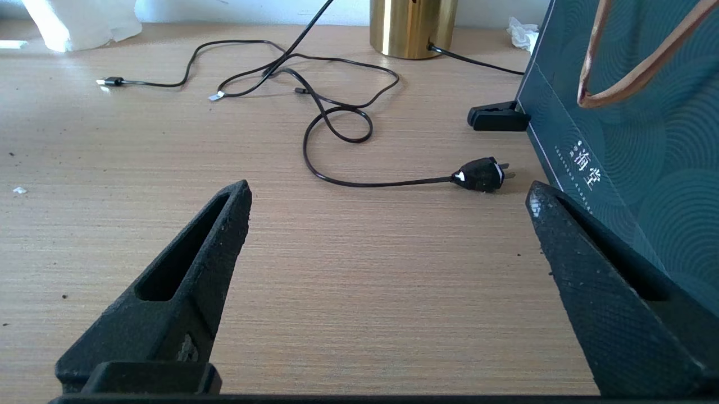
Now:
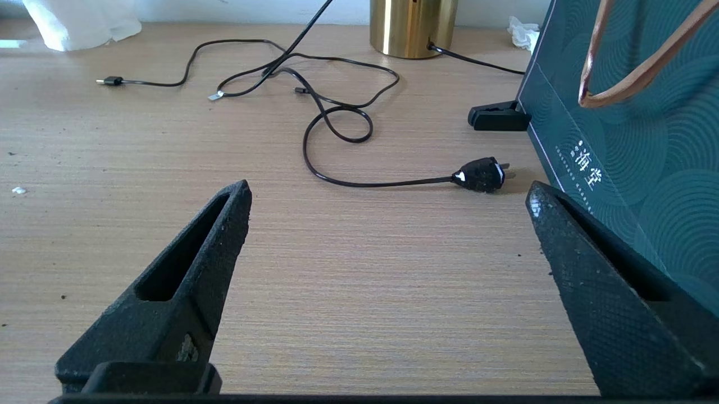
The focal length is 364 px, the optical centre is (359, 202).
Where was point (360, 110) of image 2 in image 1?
[360, 110]
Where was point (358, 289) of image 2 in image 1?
[358, 288]
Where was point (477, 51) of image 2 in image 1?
[477, 51]
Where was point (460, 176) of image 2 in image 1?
[460, 176]
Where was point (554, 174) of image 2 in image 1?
[553, 174]
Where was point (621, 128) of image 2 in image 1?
[620, 128]
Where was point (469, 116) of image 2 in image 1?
[468, 116]
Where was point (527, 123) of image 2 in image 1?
[527, 123]
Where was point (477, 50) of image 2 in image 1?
[477, 51]
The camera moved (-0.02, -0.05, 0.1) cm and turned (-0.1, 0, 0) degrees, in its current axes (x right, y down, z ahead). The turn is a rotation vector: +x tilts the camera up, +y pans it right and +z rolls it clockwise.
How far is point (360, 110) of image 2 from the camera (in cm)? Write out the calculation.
Match in image 1: (360, 110)
Lens distortion: small
Without the rotation = (360, 110) rotated by (0.1, 0, 0) degrees = (360, 109)
Parallax in y = 109 − 110 = -1 px, too small to triangulate
Depth by eye ≈ 41.1 cm
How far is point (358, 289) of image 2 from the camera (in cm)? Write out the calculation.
Match in image 1: (358, 288)
Lens distortion: small
Without the rotation = (358, 288) rotated by (0.1, 0, 0) degrees = (358, 287)
Parallax in y = 287 − 289 = -2 px, too small to triangulate
Depth by eye ≈ 25.8 cm
